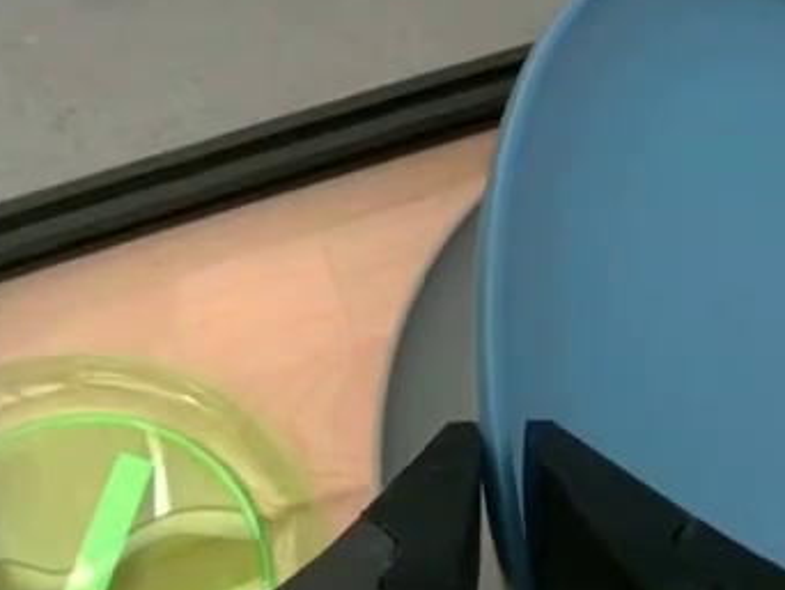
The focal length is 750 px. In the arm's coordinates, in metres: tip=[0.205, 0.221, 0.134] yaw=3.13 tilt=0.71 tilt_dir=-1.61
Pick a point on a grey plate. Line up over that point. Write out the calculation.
Grey plate: pixel (421, 363)
Going straight down, the gripper lands at: (454, 548)
Gap right in the picture ~ -0.012 m
Gap up in the picture ~ 0.058 m
Picture right, in the arm's axes = (cos(yaw), sin(yaw)) = (cos(3.13), sin(3.13)) = (-1.000, 0.012)
Picture up, in the arm's axes = (-sin(yaw), cos(yaw)) = (-0.012, -1.000)
Move = gap right * picture right + gap up * picture up = -0.012 * (-1.000, 0.012) + 0.058 * (-0.012, -1.000) = (0.011, -0.058) m
Goal = tip + move = (0.205, 0.221) + (0.011, -0.058) = (0.216, 0.163) m
Distance to move = sqrt(0.011**2 + (-0.058)**2) = 0.059 m
Lined up before the move (within 0.02 m)? 0.059 >= 0.02, so no
